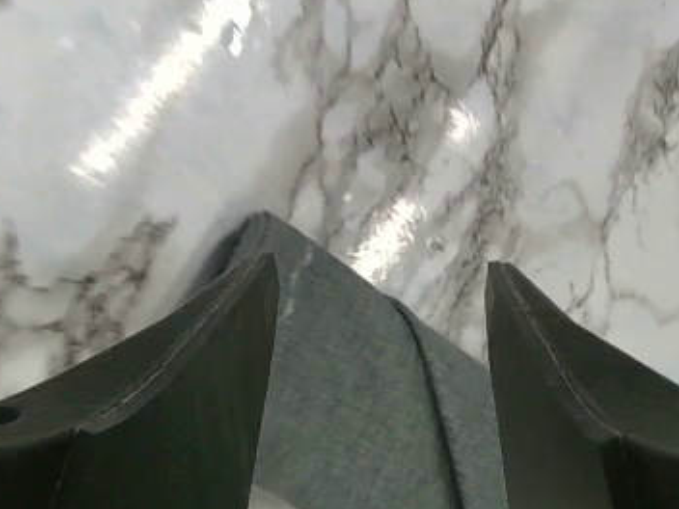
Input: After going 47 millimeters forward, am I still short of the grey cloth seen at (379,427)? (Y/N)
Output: N
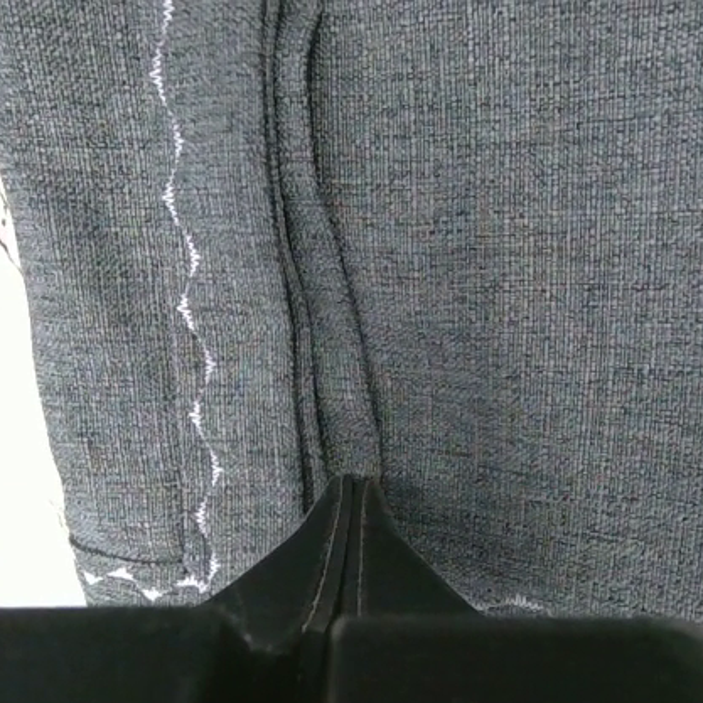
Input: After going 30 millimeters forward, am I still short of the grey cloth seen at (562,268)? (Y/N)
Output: N
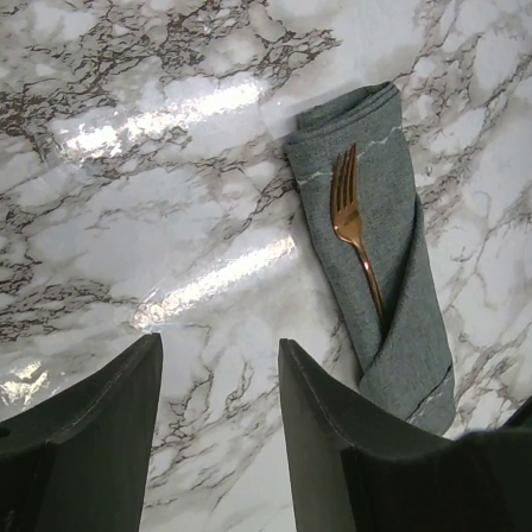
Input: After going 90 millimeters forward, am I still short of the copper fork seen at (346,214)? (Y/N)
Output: Y
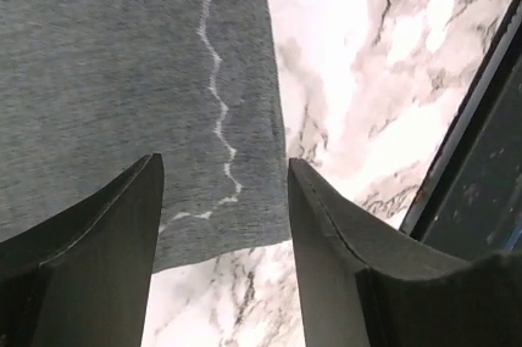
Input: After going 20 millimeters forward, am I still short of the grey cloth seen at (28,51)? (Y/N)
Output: Y
